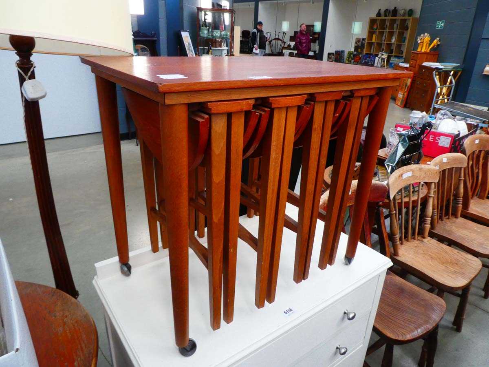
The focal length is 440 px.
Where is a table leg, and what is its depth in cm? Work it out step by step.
Pixel: (177, 210)
Opposite edges: (173, 106), (181, 350)
Size in pixels = sqrt((181 - 173)**2 + (350 - 106)**2) = 244 px
Physical size ~ 45.1 cm
Distance from the camera = focal length * physical size / size in pixels = 440 * 45.1 / 244 = 81.3 cm
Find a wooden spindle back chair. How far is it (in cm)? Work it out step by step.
Pixel: (424, 246)
Opposite edges: (396, 170), (460, 330)
Size in pixels = sqrt((460 - 396)**2 + (330 - 170)**2) = 172 px
Physical size ~ 73.3 cm
Distance from the camera = focal length * physical size / size in pixels = 440 * 73.3 / 172 = 187.5 cm
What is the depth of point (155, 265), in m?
1.228
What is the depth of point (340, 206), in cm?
113.1
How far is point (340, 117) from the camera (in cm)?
99.7
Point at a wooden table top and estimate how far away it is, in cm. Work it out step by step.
Pixel: (232, 71)
Opposite edges: (83, 61), (410, 73)
Size in pixels = sqrt((410 - 83)**2 + (73 - 61)**2) = 327 px
Physical size ~ 68.2 cm
Distance from the camera = focal length * physical size / size in pixels = 440 * 68.2 / 327 = 91.8 cm
